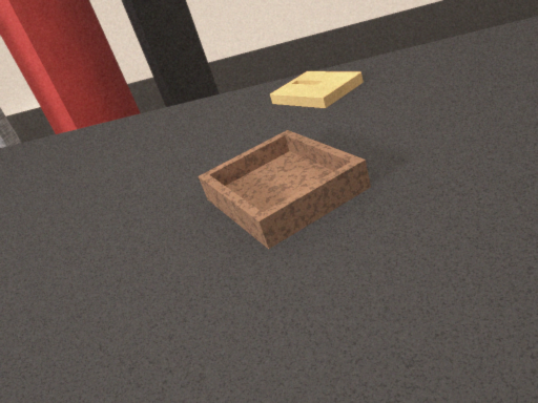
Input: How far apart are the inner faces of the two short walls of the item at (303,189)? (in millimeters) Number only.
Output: 82
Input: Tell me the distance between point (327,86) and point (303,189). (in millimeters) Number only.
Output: 207
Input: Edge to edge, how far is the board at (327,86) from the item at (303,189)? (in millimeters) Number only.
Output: 86
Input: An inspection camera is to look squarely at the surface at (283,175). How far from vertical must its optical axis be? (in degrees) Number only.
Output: 0
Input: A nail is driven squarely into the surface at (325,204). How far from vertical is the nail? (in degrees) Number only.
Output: 90
